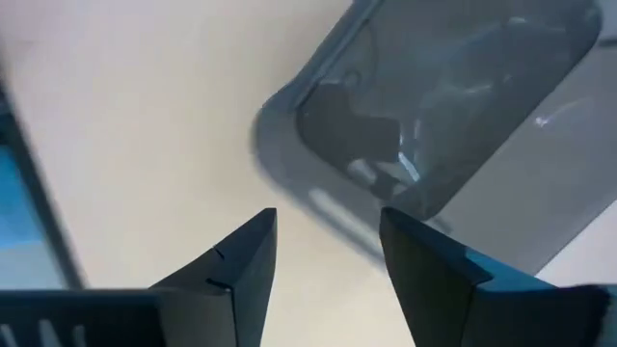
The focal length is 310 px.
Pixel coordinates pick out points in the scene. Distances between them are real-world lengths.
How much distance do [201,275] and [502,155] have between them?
8.49 inches

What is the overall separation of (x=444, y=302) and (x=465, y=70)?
17.5cm

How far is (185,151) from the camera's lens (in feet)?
0.710

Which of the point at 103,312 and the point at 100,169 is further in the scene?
the point at 100,169

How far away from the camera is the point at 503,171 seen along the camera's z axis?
213 mm

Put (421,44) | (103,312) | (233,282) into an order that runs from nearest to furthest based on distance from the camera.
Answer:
(103,312) < (233,282) < (421,44)

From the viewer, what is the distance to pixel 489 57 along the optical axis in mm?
196

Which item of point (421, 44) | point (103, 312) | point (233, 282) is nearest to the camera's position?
point (103, 312)

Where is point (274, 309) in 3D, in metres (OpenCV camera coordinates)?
(-0.028, 0.111, 0.255)

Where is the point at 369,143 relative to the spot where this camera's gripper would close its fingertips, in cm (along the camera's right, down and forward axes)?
(3.1, -4.0, 10.2)

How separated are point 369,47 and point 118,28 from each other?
161 mm

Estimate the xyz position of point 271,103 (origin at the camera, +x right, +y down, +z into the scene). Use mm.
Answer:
(-24, -47, 207)

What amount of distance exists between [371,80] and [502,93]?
8.5 centimetres

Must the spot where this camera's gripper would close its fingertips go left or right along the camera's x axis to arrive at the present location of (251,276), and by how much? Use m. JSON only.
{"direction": "left", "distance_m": 0.023}

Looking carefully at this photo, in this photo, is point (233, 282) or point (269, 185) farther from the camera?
point (269, 185)

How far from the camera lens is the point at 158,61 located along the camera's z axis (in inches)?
7.97

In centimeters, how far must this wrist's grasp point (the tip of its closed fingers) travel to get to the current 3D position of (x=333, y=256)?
13.4

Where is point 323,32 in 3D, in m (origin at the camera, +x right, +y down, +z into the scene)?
(0.009, -0.089, 0.195)

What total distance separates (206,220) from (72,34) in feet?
0.490

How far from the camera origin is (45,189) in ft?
0.744

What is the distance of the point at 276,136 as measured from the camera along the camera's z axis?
0.212 m

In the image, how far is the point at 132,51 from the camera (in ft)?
0.661

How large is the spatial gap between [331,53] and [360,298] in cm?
18.5

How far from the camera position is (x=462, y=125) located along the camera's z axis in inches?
8.14

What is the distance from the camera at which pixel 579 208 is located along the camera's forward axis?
21.6 centimetres

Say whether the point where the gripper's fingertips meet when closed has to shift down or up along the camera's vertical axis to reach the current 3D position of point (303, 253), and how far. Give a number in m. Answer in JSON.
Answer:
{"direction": "down", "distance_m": 0.041}

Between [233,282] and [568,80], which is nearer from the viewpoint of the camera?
[233,282]
